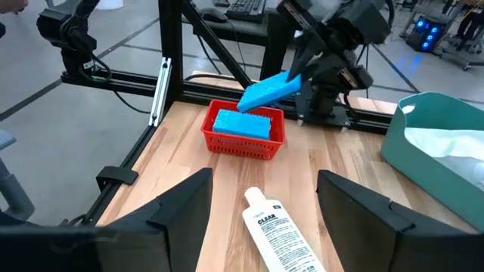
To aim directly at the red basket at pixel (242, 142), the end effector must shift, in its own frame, down.
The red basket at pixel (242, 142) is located 34 cm from the end effector's fingertips.
